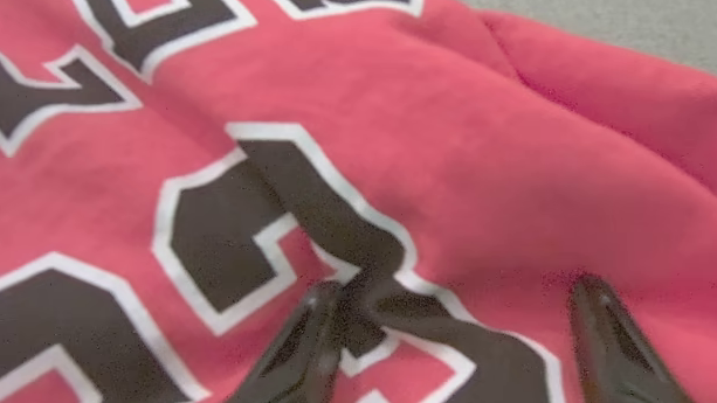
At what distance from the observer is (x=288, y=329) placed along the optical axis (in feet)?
0.312

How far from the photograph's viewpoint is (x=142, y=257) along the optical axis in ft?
0.318

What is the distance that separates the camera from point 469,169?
9.1cm

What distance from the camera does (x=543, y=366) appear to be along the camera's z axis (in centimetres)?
8.9

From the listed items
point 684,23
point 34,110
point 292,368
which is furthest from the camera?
point 684,23

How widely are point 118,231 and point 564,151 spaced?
0.237 feet

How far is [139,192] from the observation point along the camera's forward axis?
10.0 centimetres

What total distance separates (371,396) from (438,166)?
0.039 metres

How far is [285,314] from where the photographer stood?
0.099m

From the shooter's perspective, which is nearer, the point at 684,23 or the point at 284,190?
the point at 284,190

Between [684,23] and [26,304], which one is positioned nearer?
[26,304]

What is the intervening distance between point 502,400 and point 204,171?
62mm

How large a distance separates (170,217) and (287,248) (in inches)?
0.75

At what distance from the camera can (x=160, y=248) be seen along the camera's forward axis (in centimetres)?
9.7

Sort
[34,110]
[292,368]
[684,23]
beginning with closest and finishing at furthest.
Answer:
1. [292,368]
2. [34,110]
3. [684,23]

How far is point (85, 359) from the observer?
0.089 m

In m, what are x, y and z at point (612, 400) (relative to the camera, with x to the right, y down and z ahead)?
(0.036, 0.028, 0.075)

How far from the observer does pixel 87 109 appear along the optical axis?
10.8 cm

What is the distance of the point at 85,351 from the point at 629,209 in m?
0.086

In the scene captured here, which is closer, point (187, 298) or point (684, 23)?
point (187, 298)

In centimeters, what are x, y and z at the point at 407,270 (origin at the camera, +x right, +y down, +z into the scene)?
(0.8, 1.2, 9.5)

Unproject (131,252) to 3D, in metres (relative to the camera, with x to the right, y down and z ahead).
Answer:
(-0.036, 0.008, 0.097)

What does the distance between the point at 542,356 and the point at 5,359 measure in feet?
0.266
